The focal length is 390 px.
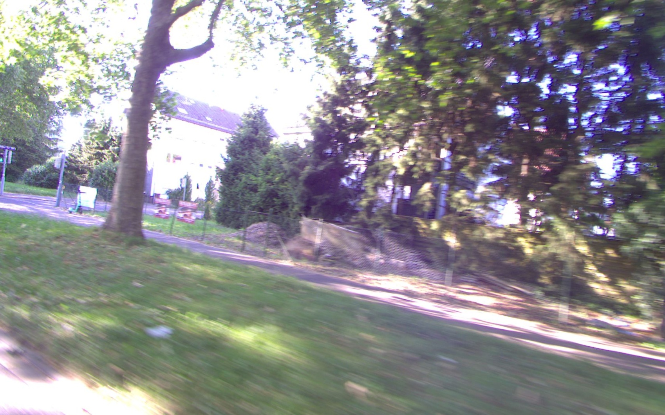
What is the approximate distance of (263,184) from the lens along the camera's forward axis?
71.0ft

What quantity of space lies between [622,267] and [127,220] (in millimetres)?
13204

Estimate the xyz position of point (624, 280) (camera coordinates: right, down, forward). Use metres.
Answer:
(8.24, 1.98, 10.45)

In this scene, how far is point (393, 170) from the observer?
50.3 feet

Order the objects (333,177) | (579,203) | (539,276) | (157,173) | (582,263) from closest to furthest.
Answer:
(579,203), (582,263), (539,276), (333,177), (157,173)

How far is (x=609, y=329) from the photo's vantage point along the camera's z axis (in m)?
8.06

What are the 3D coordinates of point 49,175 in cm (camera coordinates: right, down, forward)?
(-3603, -388, 5137)

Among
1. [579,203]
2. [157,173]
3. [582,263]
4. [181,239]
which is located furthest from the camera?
[157,173]

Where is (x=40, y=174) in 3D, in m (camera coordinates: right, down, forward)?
(-37.45, -4.04, 51.78)

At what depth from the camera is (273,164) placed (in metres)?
23.1

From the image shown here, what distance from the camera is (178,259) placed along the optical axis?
8.01 m

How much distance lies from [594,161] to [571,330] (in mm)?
4406

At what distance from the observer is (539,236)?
40.2 feet

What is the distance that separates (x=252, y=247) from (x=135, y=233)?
7.02 m

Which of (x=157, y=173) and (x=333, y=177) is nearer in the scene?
(x=333, y=177)

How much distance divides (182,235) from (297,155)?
805 cm

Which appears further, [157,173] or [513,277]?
[157,173]

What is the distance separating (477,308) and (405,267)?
19.1ft

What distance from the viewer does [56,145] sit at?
71.2m

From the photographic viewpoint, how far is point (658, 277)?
27.6 feet

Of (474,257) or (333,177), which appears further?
(333,177)

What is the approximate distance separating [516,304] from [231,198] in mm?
20032

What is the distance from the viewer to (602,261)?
35.8 feet
